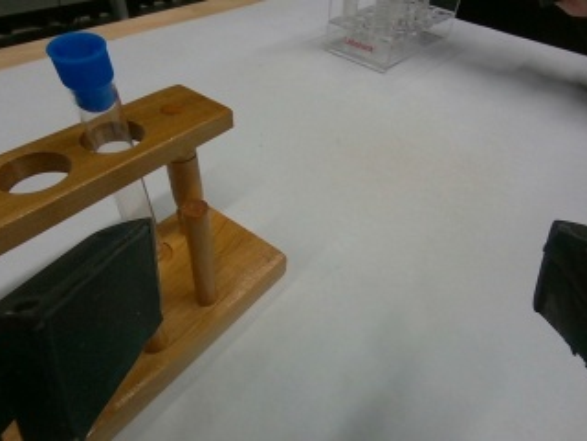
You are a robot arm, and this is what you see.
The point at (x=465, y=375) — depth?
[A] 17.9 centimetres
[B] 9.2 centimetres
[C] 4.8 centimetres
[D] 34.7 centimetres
[A]
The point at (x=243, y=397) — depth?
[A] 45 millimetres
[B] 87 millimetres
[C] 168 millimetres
[C]
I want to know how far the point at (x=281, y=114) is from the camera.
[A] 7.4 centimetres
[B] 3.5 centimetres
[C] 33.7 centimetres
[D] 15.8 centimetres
[C]
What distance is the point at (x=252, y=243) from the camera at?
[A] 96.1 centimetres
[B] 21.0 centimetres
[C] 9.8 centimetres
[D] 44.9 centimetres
[B]
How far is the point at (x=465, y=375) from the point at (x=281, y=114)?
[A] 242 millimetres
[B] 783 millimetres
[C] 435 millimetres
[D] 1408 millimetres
[A]
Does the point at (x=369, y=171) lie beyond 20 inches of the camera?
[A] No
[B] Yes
[A]
